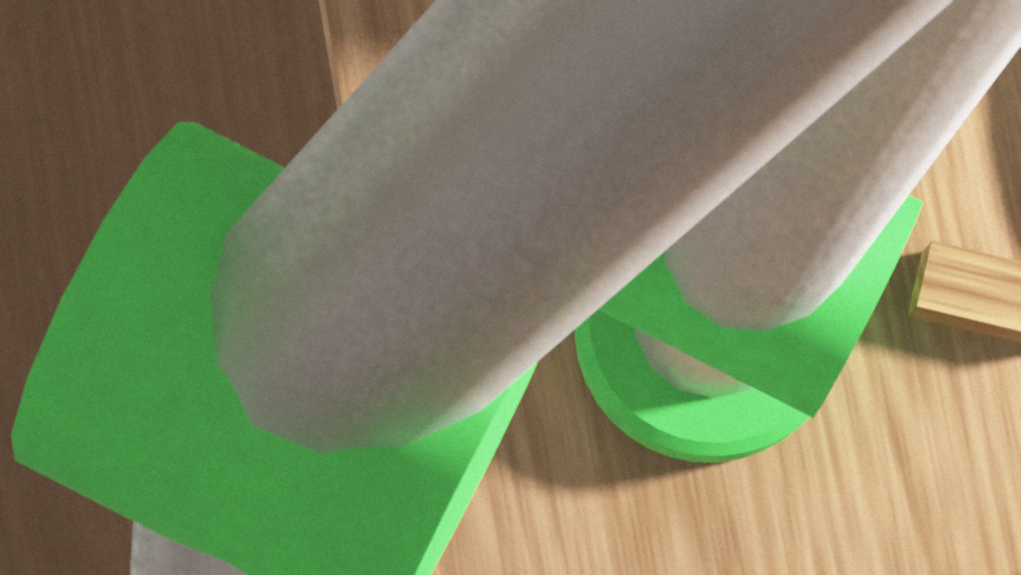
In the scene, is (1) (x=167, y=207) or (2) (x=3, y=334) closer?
(1) (x=167, y=207)

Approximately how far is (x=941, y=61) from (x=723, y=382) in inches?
18.29

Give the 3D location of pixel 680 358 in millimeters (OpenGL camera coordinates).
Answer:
(52, -21, -957)

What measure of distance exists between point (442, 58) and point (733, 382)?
532 millimetres

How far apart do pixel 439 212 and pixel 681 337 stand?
40.0 centimetres

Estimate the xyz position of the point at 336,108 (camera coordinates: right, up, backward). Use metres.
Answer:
(-0.098, 0.100, -1.761)

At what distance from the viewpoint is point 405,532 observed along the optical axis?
528mm

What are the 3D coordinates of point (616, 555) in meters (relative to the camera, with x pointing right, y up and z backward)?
(0.035, -0.089, -1.051)

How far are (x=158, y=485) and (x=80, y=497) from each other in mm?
1208

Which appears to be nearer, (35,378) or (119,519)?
(35,378)

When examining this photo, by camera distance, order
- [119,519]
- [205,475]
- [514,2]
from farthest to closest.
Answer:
1. [119,519]
2. [205,475]
3. [514,2]

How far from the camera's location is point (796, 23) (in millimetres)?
415

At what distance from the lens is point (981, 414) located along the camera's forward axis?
1058mm

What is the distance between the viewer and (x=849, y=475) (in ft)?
3.462

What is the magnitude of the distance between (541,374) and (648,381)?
5.0 cm

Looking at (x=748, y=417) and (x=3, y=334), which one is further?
(x=3, y=334)

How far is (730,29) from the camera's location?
0.420 meters

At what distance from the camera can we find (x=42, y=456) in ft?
1.796

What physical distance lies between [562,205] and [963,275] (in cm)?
59.8

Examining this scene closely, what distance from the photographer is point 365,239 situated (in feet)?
1.596

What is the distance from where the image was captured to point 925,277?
1.039 meters

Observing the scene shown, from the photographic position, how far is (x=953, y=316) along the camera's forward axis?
3.414ft

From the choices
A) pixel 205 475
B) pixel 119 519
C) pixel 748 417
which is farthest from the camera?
pixel 119 519
